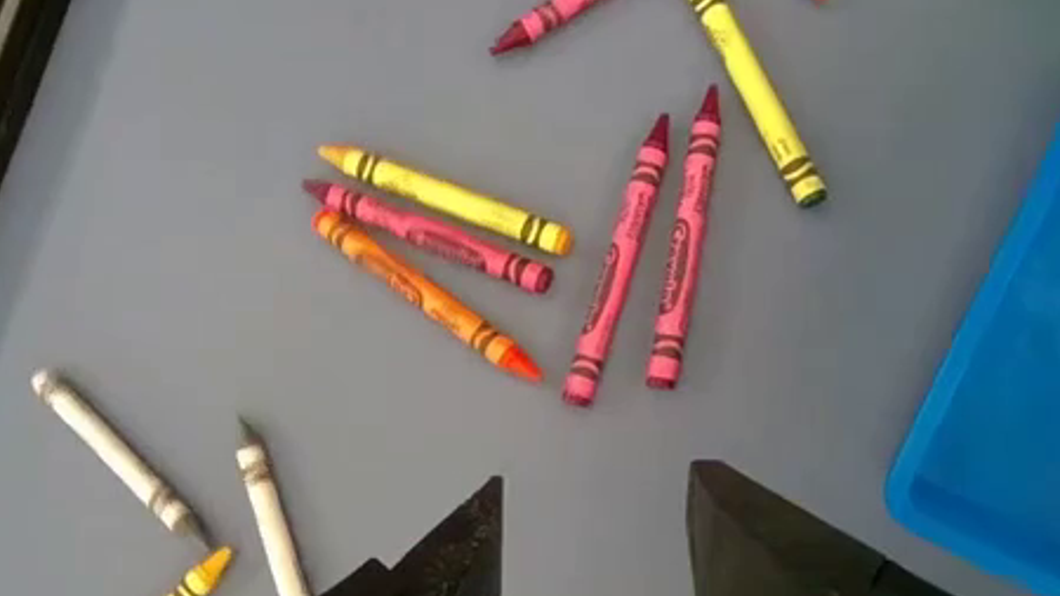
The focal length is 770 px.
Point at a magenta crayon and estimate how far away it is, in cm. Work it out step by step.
Location: (674, 309)
Endpoints: (661, 386), (715, 85)
Apparent size = √((715 - 661)² + (386 - 85)²) = 306 px
Physical size ≈ 9.1 cm
Depth = focal length · physical size / apparent size = 770 · 9.1 / 306 = 22.9 cm
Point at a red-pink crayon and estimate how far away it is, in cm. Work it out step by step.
Location: (611, 288)
Endpoints: (575, 402), (666, 115)
Apparent size = √((666 - 575)² + (402 - 115)²) = 301 px
Physical size ≈ 9.0 cm
Depth = focal length · physical size / apparent size = 770 · 9.0 / 301 = 23.0 cm
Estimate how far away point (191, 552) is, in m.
0.253
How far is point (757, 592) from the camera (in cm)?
8.0
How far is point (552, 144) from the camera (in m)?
0.240
